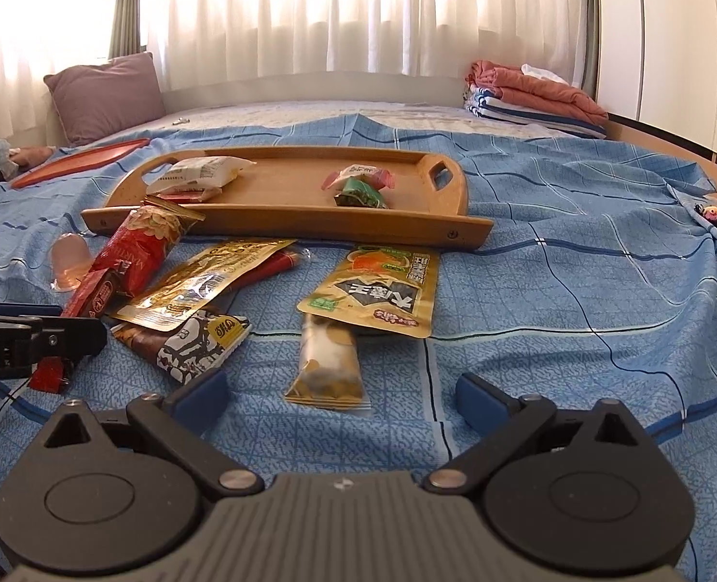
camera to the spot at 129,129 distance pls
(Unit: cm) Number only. 118.8
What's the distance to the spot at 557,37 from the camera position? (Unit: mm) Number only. 1224
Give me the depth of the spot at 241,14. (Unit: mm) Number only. 1280
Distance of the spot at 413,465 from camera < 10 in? yes
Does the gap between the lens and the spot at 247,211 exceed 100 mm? yes
